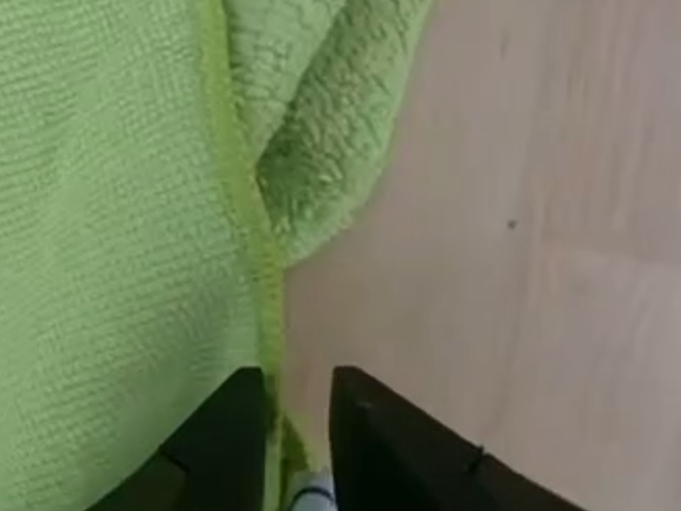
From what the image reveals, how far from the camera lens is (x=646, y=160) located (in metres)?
0.148

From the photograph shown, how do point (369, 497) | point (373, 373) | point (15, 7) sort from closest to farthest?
1. point (369, 497)
2. point (15, 7)
3. point (373, 373)

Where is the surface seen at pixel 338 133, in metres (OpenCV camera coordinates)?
(-0.001, -0.023, 0.132)

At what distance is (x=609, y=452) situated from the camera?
5.76 inches

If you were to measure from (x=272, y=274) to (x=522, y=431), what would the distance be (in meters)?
0.061

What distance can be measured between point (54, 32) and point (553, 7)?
0.319 ft

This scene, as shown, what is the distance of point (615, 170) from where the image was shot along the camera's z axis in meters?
0.146

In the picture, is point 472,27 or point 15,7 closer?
point 15,7

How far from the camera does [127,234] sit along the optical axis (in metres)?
0.120

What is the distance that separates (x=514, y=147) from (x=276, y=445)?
0.075m

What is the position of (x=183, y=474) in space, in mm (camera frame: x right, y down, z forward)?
(-16, 23, 66)

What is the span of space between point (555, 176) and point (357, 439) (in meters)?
0.081

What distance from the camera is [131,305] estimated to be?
0.121 metres

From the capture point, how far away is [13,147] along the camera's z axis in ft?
0.384

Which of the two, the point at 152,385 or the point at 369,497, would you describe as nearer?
the point at 369,497

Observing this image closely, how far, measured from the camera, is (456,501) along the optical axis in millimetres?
65

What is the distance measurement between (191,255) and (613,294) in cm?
8.6

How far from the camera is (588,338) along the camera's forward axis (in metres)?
0.145

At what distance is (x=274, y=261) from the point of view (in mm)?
127

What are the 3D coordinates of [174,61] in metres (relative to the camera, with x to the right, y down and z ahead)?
(-0.031, -0.036, 0.122)

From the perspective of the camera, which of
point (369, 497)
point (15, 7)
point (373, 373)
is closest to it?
point (369, 497)

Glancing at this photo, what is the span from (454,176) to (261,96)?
4.2 cm

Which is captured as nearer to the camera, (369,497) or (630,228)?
(369,497)
